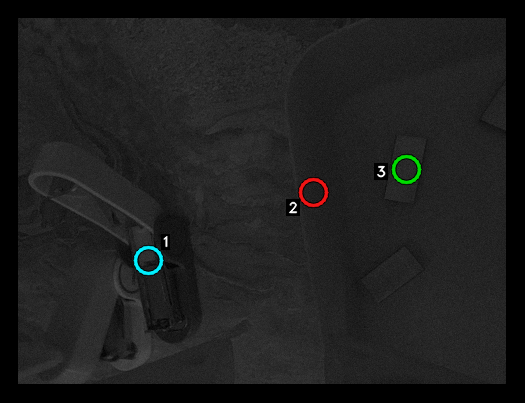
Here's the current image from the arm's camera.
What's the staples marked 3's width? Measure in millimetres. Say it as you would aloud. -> Twelve millimetres.
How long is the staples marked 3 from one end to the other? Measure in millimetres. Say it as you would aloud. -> Twenty-six millimetres.
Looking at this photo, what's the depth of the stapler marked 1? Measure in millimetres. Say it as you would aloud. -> One hundred eighty-six millimetres.
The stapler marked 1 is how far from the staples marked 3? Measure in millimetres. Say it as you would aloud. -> One hundred twenty-seven millimetres.
